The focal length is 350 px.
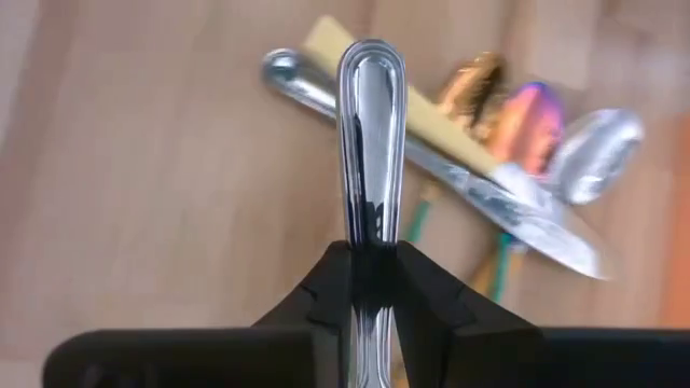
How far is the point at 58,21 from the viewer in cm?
14.6

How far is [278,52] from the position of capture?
0.546 ft

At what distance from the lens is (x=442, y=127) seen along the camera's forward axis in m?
0.17

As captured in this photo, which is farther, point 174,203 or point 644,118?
point 644,118

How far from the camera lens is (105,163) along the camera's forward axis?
0.488 feet

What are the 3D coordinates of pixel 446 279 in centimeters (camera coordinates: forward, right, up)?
(7.8, 2.3, -1.9)

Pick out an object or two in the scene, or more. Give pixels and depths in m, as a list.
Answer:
- gold spoon (472,88): 0.178 m
- purple spoon (529,113): 0.180 m
- silver spoon (595,151): 0.182 m
- silver knife (453,177): 0.175 m

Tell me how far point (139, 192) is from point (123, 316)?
0.176 feet

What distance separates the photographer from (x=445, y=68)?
186mm

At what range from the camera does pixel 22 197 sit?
0.14 meters

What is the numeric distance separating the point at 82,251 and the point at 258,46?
11.9 centimetres

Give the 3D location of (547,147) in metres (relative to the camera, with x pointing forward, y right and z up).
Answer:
(0.184, 0.109, 0.026)

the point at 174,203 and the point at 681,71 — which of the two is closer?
the point at 174,203

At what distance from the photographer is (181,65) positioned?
6.17 inches

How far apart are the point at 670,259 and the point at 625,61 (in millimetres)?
125

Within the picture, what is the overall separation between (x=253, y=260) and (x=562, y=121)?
0.19m

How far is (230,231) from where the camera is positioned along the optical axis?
0.16 meters
